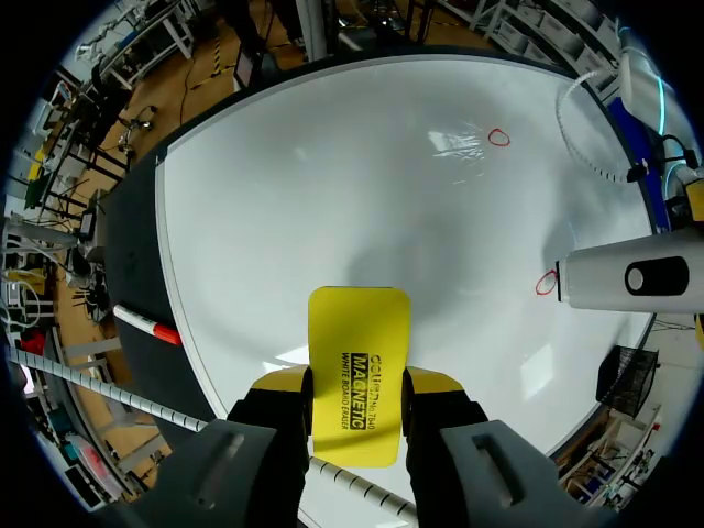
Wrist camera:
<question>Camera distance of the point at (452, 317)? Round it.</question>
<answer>18 cm</answer>
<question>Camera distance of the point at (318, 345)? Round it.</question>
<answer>12 cm</answer>
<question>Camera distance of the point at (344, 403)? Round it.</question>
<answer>12 cm</answer>
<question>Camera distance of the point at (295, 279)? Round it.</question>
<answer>18 cm</answer>
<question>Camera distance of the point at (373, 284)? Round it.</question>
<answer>18 cm</answer>
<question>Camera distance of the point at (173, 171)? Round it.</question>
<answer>19 cm</answer>
